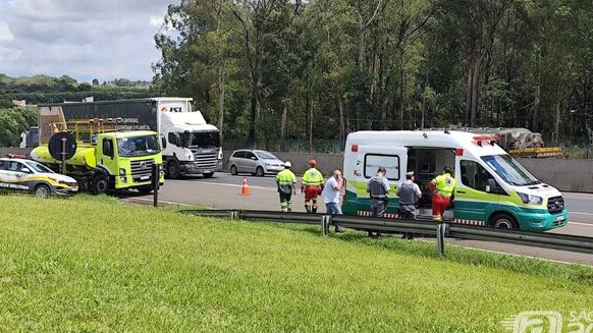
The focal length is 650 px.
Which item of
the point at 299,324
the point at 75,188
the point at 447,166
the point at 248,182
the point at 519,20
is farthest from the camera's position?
the point at 519,20

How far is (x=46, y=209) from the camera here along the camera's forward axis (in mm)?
14740

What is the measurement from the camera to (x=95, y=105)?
107ft

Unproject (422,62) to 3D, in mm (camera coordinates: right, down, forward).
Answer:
(10309, -8524, 52830)

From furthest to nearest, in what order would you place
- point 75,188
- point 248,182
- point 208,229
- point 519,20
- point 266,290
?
point 519,20 > point 248,182 > point 75,188 > point 208,229 > point 266,290

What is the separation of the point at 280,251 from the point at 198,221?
13.7 ft

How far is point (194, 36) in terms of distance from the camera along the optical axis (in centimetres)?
5688

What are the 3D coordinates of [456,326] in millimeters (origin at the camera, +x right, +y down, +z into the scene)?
(1458, 1453, 5934)

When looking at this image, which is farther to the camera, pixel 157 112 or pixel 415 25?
pixel 415 25

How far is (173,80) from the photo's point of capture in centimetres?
6016

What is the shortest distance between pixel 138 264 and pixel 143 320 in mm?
2423

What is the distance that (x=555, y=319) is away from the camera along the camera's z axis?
6548 mm

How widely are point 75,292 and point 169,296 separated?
2.91 ft

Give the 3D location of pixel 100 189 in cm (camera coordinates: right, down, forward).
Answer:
(-735, 88, 2409)

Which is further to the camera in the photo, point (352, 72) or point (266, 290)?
point (352, 72)

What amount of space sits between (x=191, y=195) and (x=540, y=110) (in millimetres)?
36982

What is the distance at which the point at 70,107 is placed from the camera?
33.4 metres

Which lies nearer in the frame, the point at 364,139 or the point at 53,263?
the point at 53,263

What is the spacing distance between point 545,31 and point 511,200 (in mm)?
33849

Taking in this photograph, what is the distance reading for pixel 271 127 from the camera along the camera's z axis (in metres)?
60.1

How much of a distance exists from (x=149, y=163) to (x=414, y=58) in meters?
31.3

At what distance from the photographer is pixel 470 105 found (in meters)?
43.3

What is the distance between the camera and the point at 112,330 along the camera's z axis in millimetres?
5176
